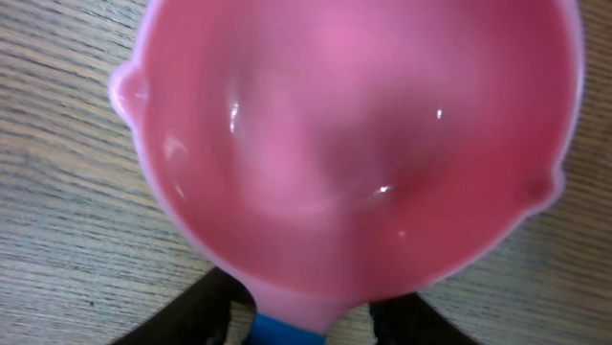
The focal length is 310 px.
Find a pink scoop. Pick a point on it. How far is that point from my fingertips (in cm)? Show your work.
Where the fingertips would meet: at (303, 283), depth ≈ 9.5 cm
Pink scoop: at (354, 144), depth ≈ 8.9 cm
Ahead = object depth - fingertip depth = 8.9 - 9.5 = -0.6 cm
Right of the fingertips ≈ 1.4 cm
Down from the fingertips ≈ -4.2 cm
Distance = sqrt(ahead^2 + right^2 + down^2) = sqrt((-0.6)^2 + 1.4^2 + (-4.2)^2) = 4.5 cm
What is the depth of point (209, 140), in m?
0.084
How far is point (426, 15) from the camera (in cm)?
8.2
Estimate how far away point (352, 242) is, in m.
0.090
